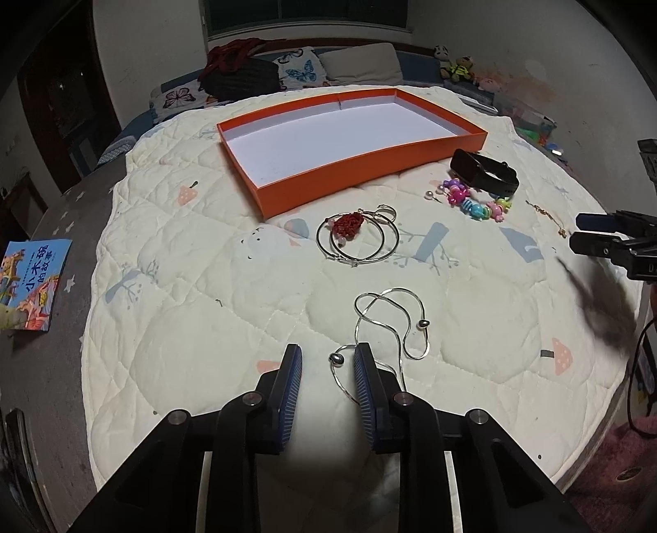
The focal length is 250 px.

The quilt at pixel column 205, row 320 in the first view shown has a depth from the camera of 5.4 inches.
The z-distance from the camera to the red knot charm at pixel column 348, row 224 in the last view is 6.9 inches.
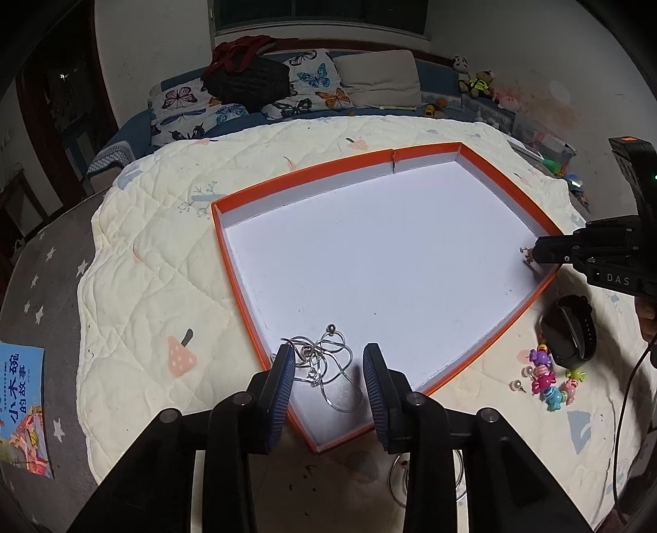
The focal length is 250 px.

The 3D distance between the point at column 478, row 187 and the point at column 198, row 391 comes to 13.3 inches.
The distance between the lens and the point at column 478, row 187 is 9.7 inches.
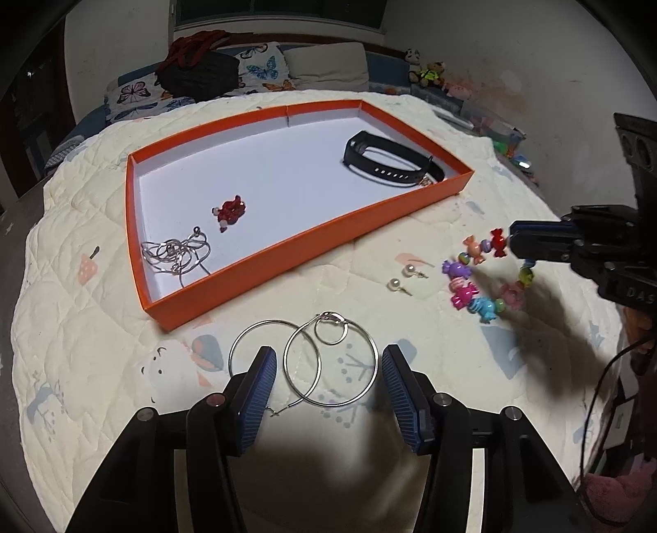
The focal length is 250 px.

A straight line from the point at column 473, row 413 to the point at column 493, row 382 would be 3.2 inches long.
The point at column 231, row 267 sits 4.6 inches from the camera.
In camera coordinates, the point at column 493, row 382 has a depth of 5.0 inches.
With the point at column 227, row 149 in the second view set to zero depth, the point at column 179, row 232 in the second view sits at -2.8 inches.
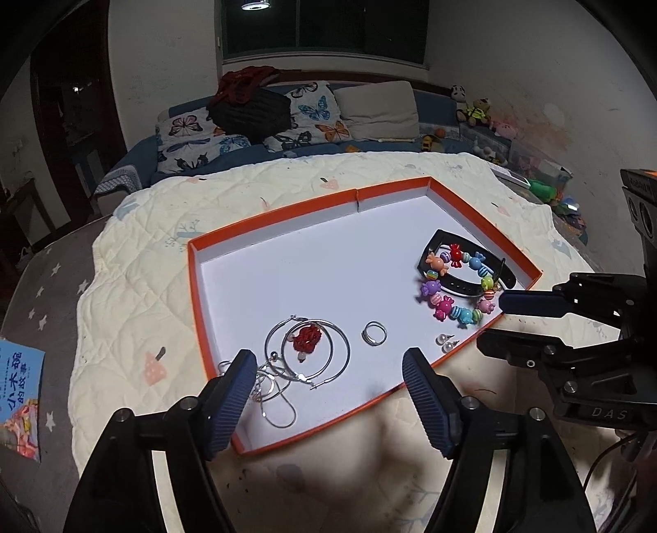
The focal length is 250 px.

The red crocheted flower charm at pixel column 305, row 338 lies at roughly 6.8 inches from the camera.
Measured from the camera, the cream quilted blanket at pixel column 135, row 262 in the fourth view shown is 8.8 inches away.
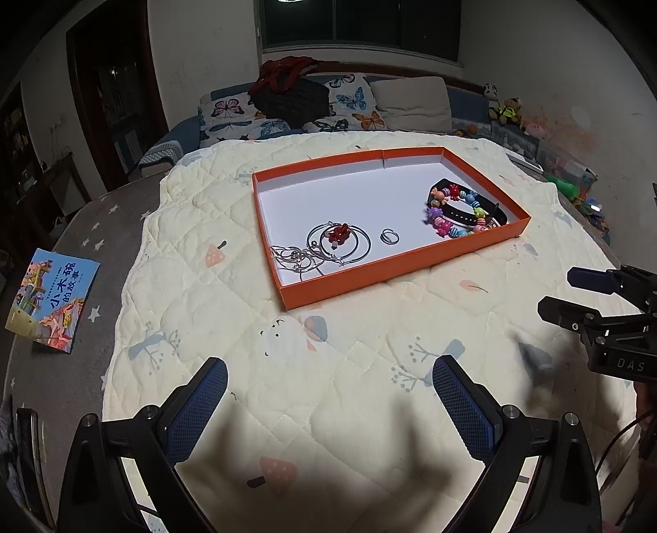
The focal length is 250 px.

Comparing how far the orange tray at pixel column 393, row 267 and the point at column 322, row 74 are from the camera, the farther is the point at column 322, row 74.
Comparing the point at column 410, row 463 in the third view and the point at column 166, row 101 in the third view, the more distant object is the point at column 166, row 101 in the third view.
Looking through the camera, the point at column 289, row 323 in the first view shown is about 5.4 inches away.
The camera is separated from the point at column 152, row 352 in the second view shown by 5.5 inches.
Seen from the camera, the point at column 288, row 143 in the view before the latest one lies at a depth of 48.9 inches.
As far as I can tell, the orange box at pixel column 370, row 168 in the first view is 7.9 inches from the camera.
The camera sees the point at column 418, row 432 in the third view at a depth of 2.6 inches.
